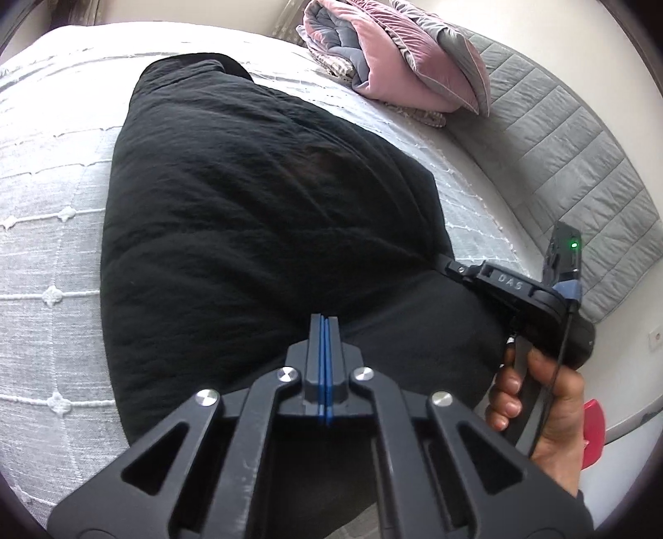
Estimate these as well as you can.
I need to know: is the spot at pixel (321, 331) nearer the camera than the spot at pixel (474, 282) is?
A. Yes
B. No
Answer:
A
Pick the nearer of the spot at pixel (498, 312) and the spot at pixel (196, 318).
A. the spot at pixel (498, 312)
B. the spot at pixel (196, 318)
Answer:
B
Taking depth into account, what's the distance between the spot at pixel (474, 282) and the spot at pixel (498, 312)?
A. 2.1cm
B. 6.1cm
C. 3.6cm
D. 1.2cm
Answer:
C
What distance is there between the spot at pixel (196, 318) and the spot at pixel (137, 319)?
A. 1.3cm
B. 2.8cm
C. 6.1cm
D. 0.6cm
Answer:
B
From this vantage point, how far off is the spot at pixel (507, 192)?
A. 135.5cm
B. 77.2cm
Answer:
B
